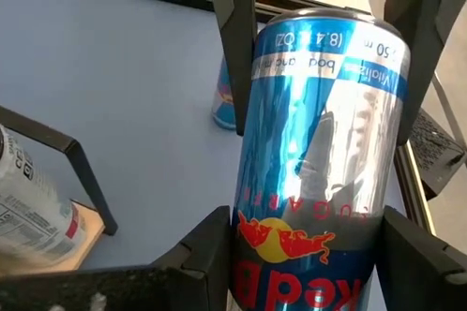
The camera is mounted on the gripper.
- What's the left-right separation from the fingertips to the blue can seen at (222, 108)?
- The lateral offset of the blue can seen at (222, 108) from the gripper fingertips is 8.4 centimetres to the left.
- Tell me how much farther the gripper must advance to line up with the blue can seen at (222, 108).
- The approach-axis offset between the TCP and the blue can seen at (222, 108) is 29.2 centimetres.
